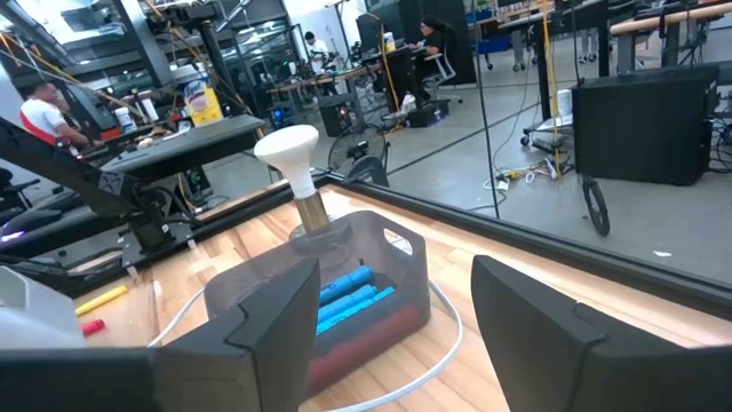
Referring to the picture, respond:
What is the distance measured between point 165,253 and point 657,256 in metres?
1.789

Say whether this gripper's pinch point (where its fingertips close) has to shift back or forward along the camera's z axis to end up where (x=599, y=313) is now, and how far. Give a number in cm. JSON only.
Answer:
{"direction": "back", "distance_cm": 4.0}

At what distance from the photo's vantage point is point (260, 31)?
4.395 m

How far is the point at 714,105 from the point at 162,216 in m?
2.381

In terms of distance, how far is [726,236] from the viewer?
4.966ft

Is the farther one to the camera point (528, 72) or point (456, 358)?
point (528, 72)

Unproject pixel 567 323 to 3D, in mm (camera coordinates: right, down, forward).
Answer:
(37, 21, 66)

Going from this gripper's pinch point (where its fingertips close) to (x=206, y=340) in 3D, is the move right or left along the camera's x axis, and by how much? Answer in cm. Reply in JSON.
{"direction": "left", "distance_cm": 3.6}

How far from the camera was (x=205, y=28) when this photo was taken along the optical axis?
128.0 cm

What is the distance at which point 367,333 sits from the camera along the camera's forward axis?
0.316 meters

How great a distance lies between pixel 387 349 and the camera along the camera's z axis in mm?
338

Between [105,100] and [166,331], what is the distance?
3.968 m

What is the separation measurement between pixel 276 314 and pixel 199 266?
2.023 feet

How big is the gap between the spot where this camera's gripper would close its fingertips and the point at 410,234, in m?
0.267

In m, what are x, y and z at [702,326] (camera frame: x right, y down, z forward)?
(0.263, 0.091, 0.283)

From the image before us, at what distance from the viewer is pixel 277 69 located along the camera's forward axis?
4531mm

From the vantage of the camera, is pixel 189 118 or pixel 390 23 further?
pixel 390 23

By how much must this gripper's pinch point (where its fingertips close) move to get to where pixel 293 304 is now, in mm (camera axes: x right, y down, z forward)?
(-25, 1, -33)

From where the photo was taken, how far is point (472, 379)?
29.1cm

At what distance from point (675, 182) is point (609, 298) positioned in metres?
2.088

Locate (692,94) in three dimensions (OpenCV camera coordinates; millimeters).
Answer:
(1516, -525, 1683)

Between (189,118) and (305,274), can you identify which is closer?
(305,274)

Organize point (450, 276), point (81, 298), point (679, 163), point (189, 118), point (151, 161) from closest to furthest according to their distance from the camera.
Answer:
point (450, 276), point (81, 298), point (151, 161), point (189, 118), point (679, 163)

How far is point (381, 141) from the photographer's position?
128.71 inches

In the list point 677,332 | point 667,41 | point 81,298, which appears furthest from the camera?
point 667,41

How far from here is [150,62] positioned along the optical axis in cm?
100.2

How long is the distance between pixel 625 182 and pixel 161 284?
93.22 inches
